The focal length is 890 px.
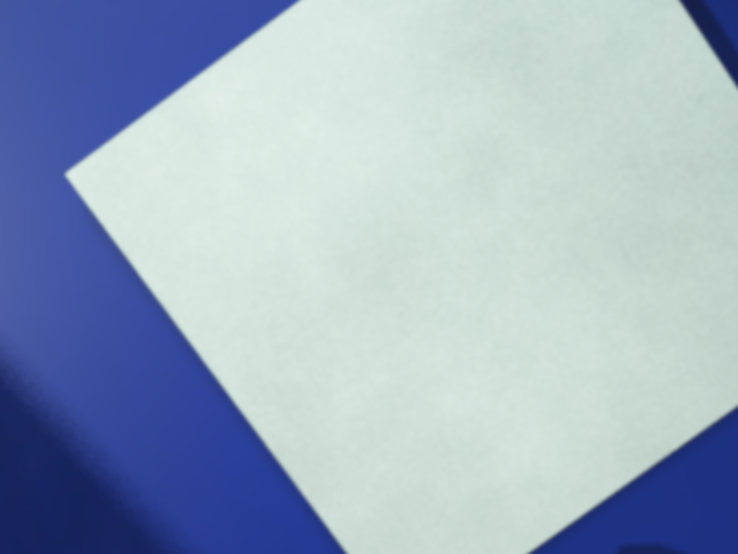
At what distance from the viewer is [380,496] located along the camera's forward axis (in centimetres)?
12.9

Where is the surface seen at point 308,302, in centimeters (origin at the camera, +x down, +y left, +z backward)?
(0.4, 0.9, -12.5)

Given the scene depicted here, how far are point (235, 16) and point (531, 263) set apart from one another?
5.6 centimetres

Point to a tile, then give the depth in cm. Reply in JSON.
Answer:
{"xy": [474, 238], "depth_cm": 12.7}

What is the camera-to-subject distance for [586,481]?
0.432 ft

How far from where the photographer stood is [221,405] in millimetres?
135

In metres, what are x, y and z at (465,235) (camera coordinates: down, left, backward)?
(-0.006, -0.013, -0.127)

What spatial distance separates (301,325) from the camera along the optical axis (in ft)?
0.412

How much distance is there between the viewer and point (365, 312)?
126mm

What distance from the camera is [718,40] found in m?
0.138

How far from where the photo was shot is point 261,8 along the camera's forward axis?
131 mm

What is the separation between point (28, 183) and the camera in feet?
0.424
